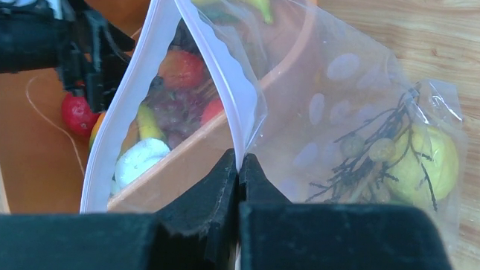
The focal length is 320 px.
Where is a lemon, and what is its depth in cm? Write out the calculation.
Position in the image: (433, 143)
Edge pixels: (394, 156), (458, 177)
Size in pixels = sqrt((458 - 394)^2 + (177 - 156)^2) = 67 px
Actual size: about 6.6 cm
Depth = focal length * actual size / size in pixels = 320 * 6.6 / 67 = 31.5 cm
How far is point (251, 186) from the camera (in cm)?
9.9
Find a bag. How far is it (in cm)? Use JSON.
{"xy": [369, 123], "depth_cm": 33.1}
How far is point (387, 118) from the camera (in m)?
0.34
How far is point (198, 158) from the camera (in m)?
0.27
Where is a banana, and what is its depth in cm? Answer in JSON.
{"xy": [150, 131], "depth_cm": 40.8}
